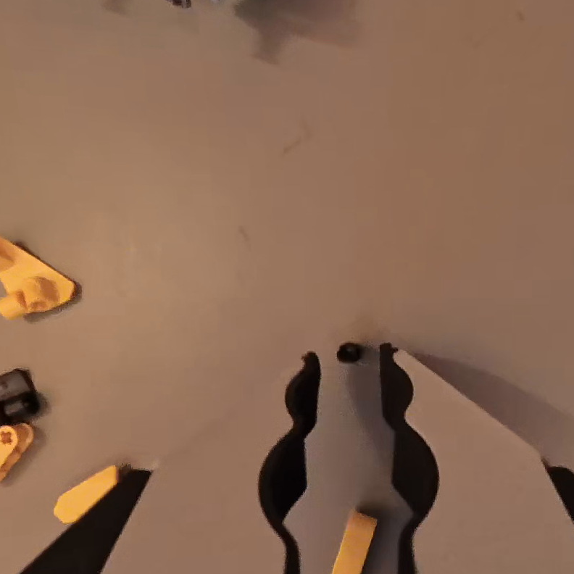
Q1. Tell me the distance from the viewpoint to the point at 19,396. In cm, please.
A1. around 18.8 centimeters

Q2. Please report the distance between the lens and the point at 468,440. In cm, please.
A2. around 9.5 centimeters

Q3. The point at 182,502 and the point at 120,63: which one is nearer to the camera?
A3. the point at 182,502

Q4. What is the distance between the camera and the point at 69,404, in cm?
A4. around 18.9 centimeters

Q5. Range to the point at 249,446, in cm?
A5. around 9.7 centimeters

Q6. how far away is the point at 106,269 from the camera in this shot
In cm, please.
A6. around 19.0 centimeters

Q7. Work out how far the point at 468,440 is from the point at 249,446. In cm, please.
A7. around 3.8 centimeters

